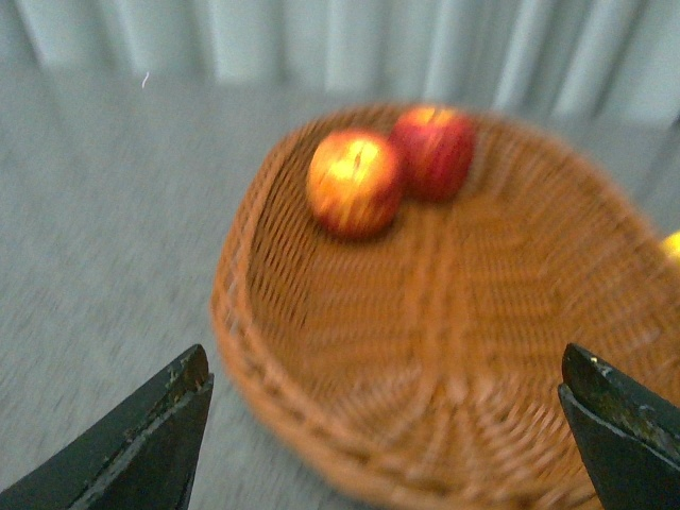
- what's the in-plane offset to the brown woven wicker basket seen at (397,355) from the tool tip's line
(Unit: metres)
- Roughly 0.023m to the right and 0.092m down.
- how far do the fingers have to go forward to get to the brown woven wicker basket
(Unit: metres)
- Roughly 0.099m ahead of the tips.
